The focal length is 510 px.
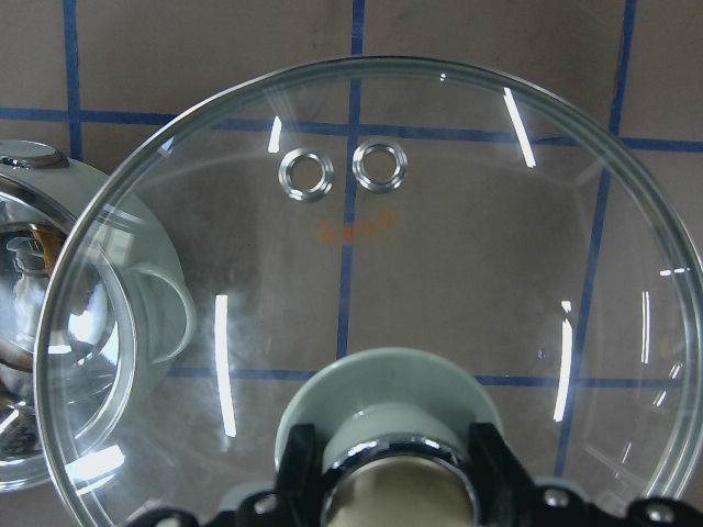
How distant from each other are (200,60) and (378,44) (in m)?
0.154

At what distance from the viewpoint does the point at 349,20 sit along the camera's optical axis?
17.07 inches

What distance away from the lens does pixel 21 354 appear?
1.393 ft

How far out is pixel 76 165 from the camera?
402 mm

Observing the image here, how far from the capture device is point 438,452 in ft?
0.434

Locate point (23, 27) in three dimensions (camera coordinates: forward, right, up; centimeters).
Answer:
(42.3, -28.2, 19.6)

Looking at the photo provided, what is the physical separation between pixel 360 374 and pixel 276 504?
0.148 ft

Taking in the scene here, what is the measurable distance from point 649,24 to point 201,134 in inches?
18.14

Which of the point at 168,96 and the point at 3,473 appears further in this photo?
the point at 168,96

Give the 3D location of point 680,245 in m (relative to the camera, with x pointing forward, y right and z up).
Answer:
(0.137, 0.087, 0.004)

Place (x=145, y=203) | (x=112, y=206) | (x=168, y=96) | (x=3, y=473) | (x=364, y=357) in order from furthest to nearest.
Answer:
1. (x=168, y=96)
2. (x=3, y=473)
3. (x=145, y=203)
4. (x=112, y=206)
5. (x=364, y=357)

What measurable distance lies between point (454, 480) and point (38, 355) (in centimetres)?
11.2

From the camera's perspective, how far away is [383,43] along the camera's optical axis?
439mm

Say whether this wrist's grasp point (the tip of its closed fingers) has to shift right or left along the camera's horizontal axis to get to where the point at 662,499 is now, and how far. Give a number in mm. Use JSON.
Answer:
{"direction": "right", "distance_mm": 52}

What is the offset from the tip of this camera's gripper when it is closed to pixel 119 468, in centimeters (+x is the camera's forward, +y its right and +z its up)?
(0.4, -8.8, -0.7)

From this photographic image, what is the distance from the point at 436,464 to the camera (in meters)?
0.131

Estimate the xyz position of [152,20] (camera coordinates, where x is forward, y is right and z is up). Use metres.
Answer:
(0.427, -0.174, 0.203)

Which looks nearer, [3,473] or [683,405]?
[683,405]

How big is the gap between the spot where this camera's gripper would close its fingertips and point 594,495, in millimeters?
247

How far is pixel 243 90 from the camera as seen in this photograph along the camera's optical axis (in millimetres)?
132

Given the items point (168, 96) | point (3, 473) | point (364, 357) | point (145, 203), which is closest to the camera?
point (364, 357)

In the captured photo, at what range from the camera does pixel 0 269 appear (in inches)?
16.19

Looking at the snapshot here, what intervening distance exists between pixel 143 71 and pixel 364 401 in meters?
0.397

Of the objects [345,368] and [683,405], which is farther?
[683,405]

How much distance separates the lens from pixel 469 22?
438mm

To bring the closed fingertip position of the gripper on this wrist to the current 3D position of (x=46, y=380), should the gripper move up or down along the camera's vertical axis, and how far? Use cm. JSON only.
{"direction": "up", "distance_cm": 2.8}

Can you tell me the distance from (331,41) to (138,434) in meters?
0.349
